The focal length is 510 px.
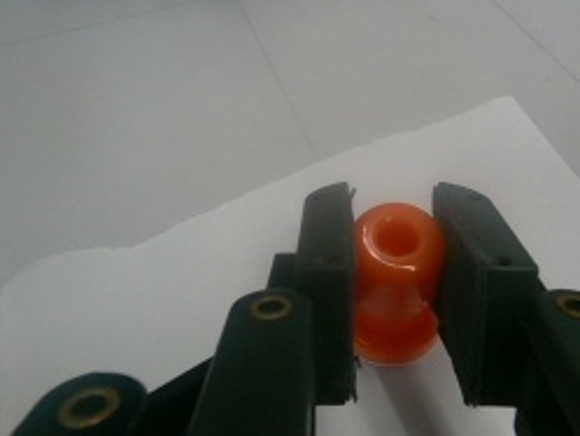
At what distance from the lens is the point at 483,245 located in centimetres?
7.3

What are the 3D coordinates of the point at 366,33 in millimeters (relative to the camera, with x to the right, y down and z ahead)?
(28, -67, 181)

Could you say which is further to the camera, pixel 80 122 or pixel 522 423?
pixel 80 122

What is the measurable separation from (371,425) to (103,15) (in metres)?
0.180

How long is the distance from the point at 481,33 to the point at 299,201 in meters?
0.098

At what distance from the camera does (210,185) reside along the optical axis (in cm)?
14.7

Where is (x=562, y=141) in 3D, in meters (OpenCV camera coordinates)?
(0.082, -0.023, 0.142)

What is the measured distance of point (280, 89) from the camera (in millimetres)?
168

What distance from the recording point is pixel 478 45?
6.76 inches

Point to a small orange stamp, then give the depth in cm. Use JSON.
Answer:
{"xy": [392, 280], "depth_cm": 8.5}

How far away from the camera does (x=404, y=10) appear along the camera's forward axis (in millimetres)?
187

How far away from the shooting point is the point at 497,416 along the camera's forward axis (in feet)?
0.334

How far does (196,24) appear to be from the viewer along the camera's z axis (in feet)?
0.637

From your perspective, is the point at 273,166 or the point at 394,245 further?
the point at 273,166

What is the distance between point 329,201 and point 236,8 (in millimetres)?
136

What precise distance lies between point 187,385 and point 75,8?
18.9cm

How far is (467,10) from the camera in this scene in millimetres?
184

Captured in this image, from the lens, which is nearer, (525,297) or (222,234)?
(525,297)
